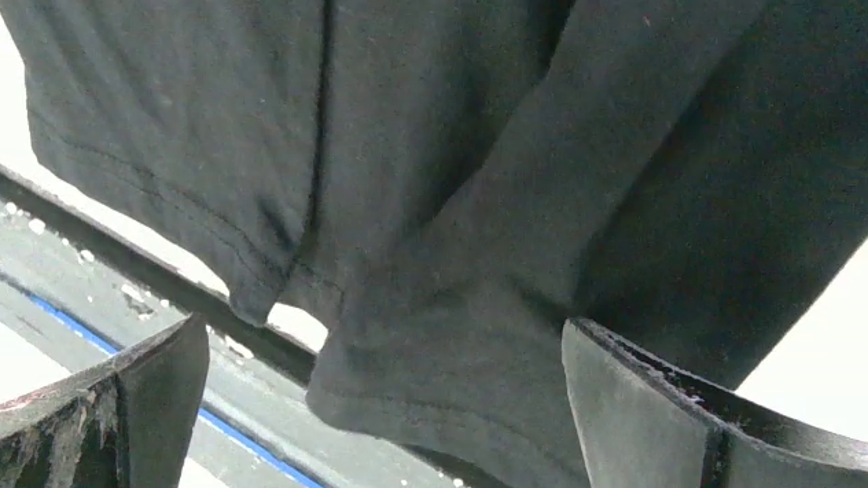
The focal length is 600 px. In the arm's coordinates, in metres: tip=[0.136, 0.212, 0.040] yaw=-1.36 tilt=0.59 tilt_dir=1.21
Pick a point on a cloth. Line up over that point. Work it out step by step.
Cloth: pixel (482, 125)
Where the gripper would land: (418, 290)
Offset right in the image ≈ 0.012 m
Offset up in the image ≈ 0.047 m
Image right, in the arm's axes = (cos(yaw), sin(yaw)) = (cos(-1.36), sin(-1.36)) = (0.209, -0.978)
Image up, in the arm's axes = (-sin(yaw), cos(yaw)) = (0.978, 0.209)
Move = offset right × image right + offset up × image up = 0.012 × (0.209, -0.978) + 0.047 × (0.978, 0.209) = (0.048, -0.002) m
Target = tip + move = (0.136, 0.212) + (0.048, -0.002) = (0.184, 0.210) m
Length of the move = √(0.048² + (-0.002)²) = 0.048 m
Lined up to begin with (within 0.02 m)? 0.048 ≥ 0.02, so no
